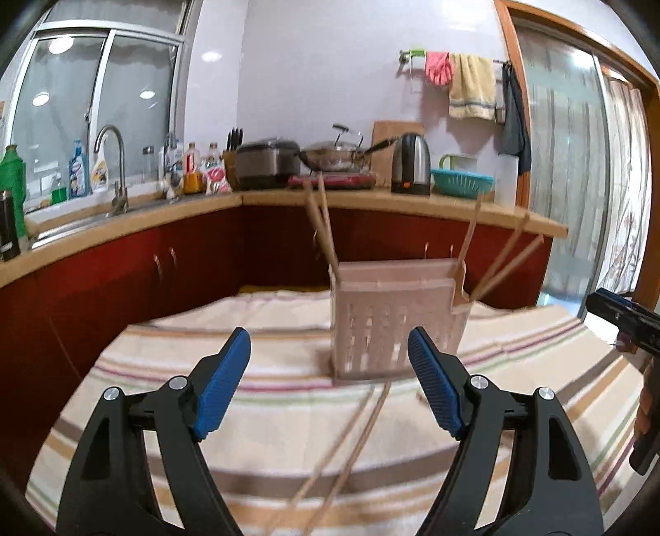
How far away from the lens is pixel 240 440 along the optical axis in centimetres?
21.4

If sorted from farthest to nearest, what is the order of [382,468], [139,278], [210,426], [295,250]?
[295,250]
[139,278]
[382,468]
[210,426]

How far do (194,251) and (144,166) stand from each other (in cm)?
75.6

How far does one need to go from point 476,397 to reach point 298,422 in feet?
0.781

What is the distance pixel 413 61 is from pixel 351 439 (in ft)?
4.747

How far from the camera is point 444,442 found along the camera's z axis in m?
0.207

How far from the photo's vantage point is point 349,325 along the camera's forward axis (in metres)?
0.268

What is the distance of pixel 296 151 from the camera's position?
107.3 cm

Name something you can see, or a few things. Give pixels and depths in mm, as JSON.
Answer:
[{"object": "pale pink slotted utensil holder", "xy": [392, 322], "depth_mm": 269}, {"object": "kettle", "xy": [411, 165], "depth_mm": 779}, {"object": "teal basket", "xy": [462, 182], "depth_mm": 838}, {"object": "striped cloth", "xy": [268, 419], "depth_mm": 246}, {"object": "sink tap", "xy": [122, 165], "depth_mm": 740}, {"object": "red-fronted kitchen counter", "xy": [371, 202], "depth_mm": 723}]

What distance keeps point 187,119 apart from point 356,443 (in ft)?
5.219

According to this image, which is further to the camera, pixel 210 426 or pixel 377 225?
pixel 377 225

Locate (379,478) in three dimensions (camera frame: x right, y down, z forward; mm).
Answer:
(47, 202, 176)

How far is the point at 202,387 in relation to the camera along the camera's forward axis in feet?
0.234

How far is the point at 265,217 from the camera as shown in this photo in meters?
0.903

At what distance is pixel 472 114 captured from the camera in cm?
84.4

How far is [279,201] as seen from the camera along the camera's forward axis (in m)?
0.851

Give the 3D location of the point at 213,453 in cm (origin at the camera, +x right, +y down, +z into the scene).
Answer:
(-12.2, 19.5, 19.1)

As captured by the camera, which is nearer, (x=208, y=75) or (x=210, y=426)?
(x=210, y=426)
